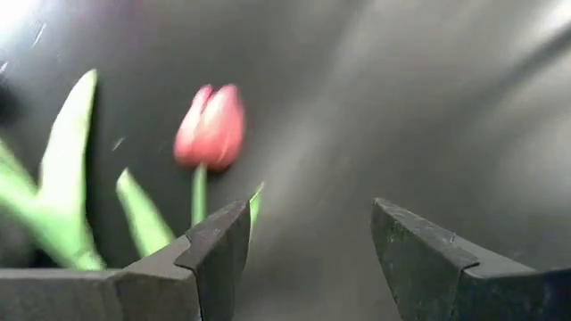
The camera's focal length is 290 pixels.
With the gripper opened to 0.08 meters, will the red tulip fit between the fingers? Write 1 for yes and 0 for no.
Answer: 1
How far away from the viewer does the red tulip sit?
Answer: about 0.16 meters
